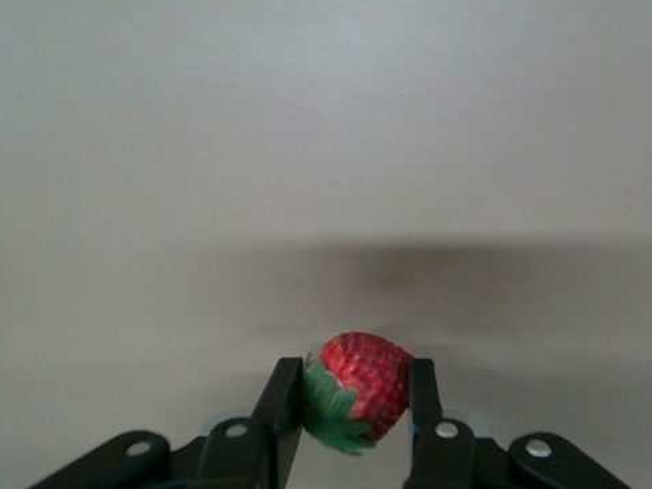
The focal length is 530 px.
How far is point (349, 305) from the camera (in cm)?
18.7
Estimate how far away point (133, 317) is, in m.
0.191
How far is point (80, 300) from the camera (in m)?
0.192
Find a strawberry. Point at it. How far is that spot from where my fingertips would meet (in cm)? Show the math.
Where the fingertips would meet: pixel (353, 389), depth: about 16.4 cm
Strawberry: pixel (357, 385), depth: about 13.8 cm
Forward = object depth - fingertip depth = 13.8 - 16.4 = -2.6 cm
Right of the fingertips: about 0.3 cm
Down from the fingertips: about -1.1 cm
Straight-line distance = sqrt(forward^2 + right^2 + down^2) = sqrt((-2.6)^2 + 0.3^2 + (-1.1)^2) = 2.8 cm
